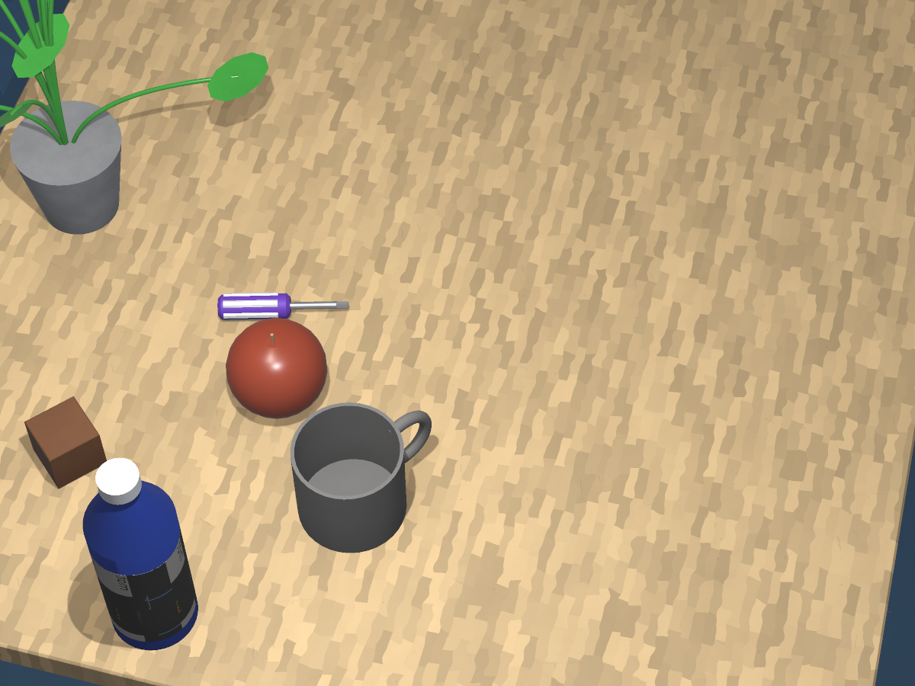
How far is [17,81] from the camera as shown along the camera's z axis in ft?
8.899

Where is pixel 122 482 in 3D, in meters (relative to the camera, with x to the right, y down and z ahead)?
(-0.230, 0.096, 1.383)

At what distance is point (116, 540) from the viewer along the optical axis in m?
1.409

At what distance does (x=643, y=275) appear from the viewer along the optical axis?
173.4 cm

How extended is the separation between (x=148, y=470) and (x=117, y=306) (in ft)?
0.554

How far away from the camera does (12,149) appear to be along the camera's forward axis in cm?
170.6

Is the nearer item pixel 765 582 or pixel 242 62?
pixel 765 582

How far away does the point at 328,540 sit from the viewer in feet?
5.151

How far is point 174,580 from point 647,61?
0.708m

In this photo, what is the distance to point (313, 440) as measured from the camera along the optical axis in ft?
5.178

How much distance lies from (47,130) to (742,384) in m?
0.619

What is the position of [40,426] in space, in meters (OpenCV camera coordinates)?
(-0.330, 0.066, 1.596)

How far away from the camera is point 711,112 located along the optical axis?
1.839 metres

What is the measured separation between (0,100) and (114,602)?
1.366 m

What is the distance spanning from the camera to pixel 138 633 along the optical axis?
4.957ft

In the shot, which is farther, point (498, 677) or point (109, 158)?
point (109, 158)

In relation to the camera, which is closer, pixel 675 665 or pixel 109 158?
pixel 675 665
